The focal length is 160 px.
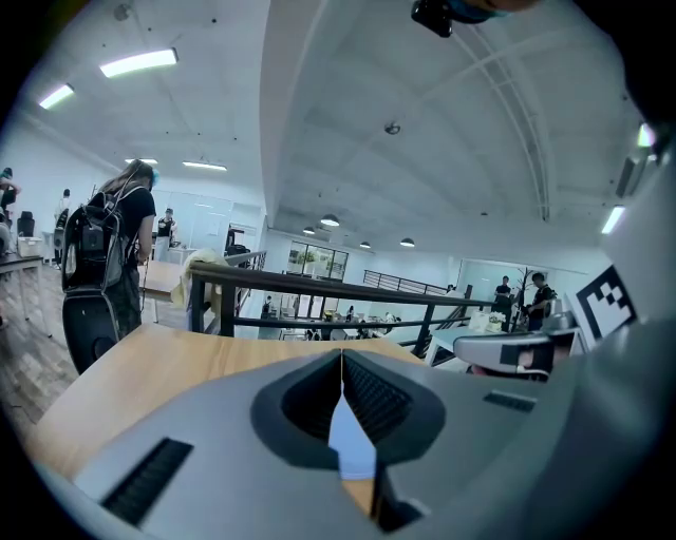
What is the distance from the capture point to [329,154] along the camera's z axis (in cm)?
308.7

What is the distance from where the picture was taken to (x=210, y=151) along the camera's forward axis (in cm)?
289.8

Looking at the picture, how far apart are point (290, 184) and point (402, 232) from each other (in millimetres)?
4417

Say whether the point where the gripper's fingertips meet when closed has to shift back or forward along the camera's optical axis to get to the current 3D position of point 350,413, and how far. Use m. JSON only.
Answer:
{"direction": "forward", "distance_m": 0.207}

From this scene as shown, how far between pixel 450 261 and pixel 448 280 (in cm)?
66.6

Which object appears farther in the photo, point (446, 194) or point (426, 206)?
point (426, 206)

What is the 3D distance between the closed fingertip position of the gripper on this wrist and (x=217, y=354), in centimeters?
54.0

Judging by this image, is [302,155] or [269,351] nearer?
[269,351]

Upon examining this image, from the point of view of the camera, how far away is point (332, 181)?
4122 mm

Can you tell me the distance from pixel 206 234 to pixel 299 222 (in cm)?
344.6

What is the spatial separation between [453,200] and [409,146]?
2.23 meters

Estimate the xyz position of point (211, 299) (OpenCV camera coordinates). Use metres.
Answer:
(-0.631, 0.136, 0.671)

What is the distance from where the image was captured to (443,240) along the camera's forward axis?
4.75 metres

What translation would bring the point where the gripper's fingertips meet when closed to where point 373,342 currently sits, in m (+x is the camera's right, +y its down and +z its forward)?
(0.175, 0.311, 0.663)

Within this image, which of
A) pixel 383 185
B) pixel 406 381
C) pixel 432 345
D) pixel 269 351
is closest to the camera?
pixel 406 381

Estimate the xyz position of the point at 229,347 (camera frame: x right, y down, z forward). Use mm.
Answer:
(-381, 267, 467)

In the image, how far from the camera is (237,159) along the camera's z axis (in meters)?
3.38

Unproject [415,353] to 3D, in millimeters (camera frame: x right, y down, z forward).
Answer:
(671, 711, 1210)

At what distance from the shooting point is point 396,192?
402.2cm

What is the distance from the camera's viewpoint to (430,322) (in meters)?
1.19

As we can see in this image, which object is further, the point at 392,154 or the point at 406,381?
the point at 392,154

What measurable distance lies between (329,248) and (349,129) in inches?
188.73

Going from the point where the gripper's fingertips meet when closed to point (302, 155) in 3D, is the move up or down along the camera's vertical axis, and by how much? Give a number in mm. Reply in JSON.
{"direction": "up", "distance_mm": 2803}

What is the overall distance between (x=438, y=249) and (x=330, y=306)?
15.959 feet

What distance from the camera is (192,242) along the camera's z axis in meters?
3.42

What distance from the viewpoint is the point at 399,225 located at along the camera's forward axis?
5.82m

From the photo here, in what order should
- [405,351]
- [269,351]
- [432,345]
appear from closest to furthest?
[269,351]
[405,351]
[432,345]
